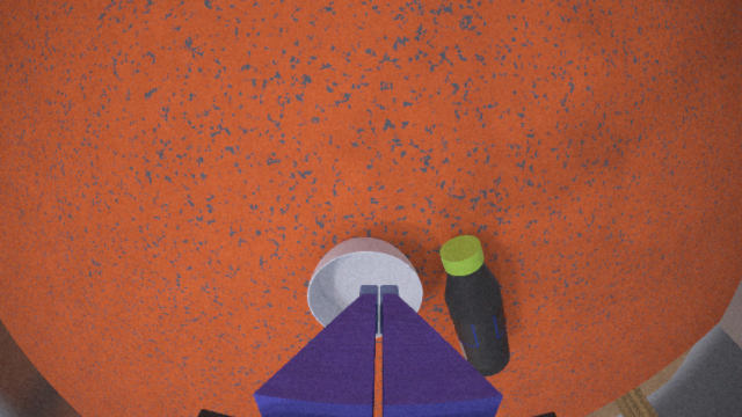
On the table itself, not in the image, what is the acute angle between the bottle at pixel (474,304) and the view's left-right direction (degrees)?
68
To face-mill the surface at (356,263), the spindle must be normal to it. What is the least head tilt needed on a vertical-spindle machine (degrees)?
0
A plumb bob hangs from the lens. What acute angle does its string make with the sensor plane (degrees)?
67
